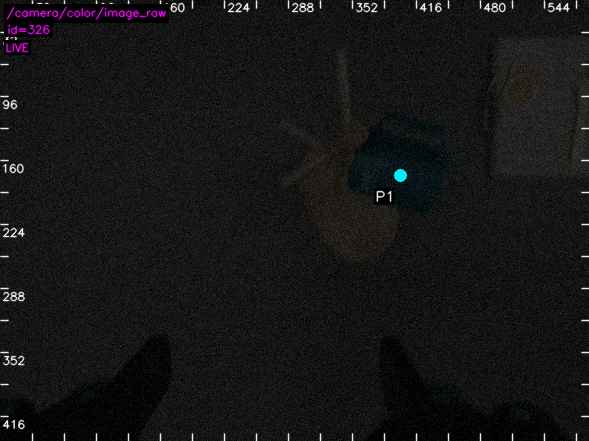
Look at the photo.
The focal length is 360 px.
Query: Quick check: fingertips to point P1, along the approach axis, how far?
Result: 0.21 m
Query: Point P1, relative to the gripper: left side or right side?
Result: Right
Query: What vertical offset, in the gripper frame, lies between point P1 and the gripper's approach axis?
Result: Up: 0.09 m
